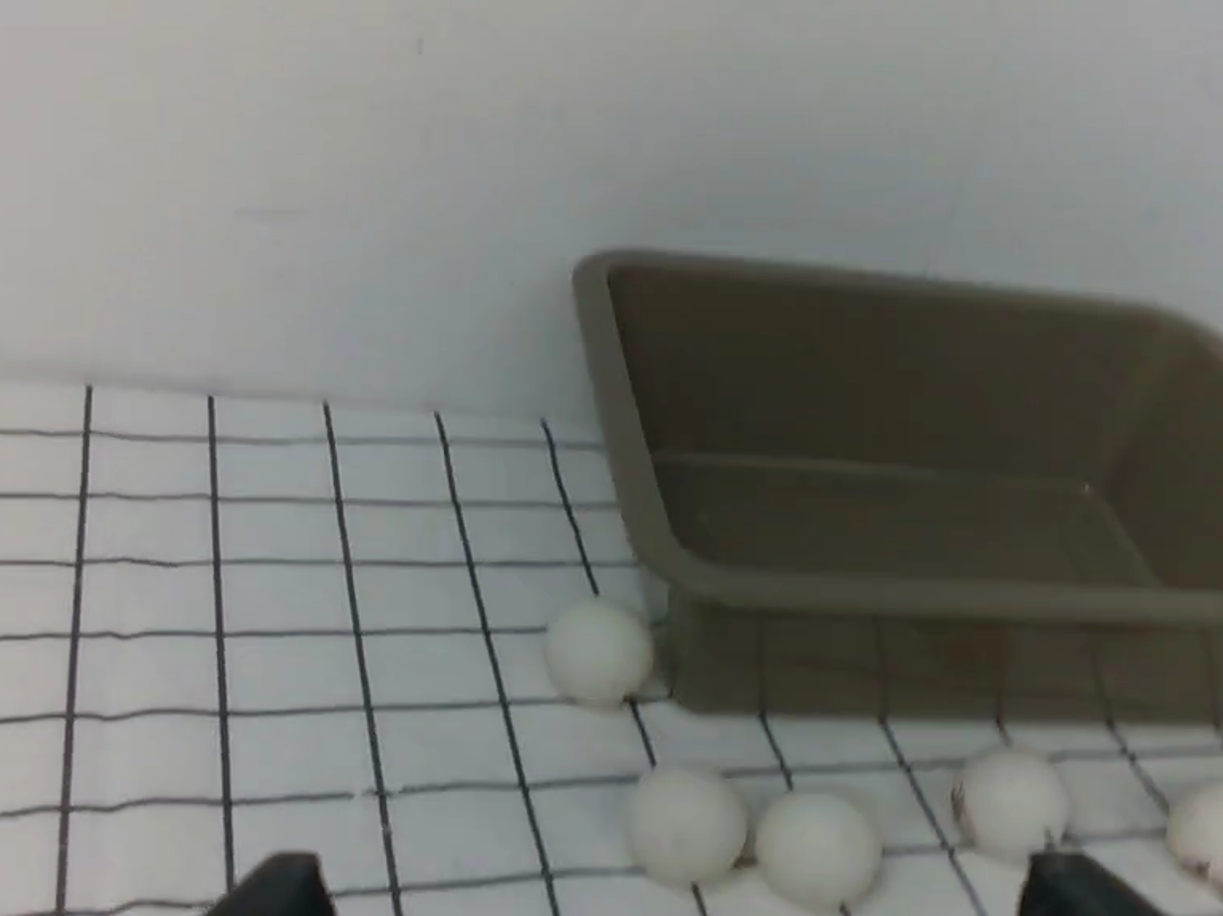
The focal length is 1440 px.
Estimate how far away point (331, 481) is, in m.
0.596
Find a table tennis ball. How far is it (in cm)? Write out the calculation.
Pixel: (815, 835)
Opposite edges: (755, 852), (880, 852)
Size in the image = 880 − 755 = 125 px
Real size ≈ 4.0 cm
Depth = focal length × real size / size in the image = 1440 × 4.0 / 125 = 46.1 cm
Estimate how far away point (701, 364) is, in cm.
64.0
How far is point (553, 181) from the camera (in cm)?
59.7
